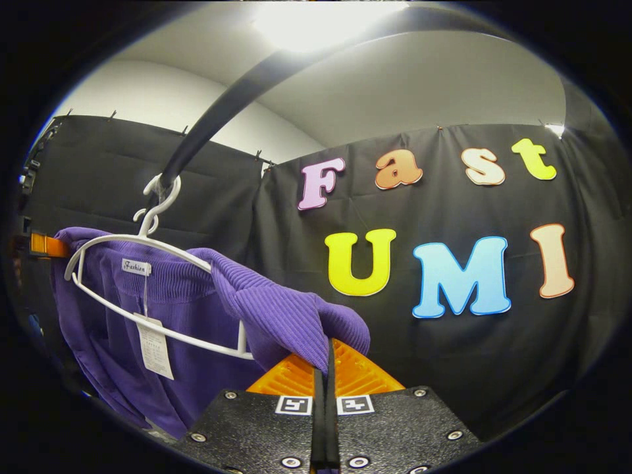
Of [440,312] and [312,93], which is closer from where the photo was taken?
[440,312]

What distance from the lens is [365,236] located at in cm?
86.7

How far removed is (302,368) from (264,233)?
1.167 m

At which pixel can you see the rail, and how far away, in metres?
(218, 112), 0.093 metres

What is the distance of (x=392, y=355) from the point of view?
601 mm

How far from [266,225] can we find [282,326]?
1.167 meters

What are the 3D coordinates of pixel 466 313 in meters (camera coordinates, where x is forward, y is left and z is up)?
(0.505, -0.476, -0.274)

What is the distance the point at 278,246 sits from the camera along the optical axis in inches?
45.71

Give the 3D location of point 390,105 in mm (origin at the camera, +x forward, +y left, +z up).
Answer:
(1958, -872, 1812)

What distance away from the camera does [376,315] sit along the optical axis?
2.323 ft

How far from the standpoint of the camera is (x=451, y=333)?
512 millimetres

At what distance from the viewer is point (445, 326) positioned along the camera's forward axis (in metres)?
0.536

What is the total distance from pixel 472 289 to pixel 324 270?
619mm

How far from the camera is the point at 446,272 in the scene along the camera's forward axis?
601mm

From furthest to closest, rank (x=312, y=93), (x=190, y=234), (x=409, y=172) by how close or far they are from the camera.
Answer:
(x=312, y=93) → (x=190, y=234) → (x=409, y=172)

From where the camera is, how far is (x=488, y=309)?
0.459m

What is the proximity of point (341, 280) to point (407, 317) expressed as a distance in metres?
0.332

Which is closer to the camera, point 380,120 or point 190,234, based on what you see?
point 190,234
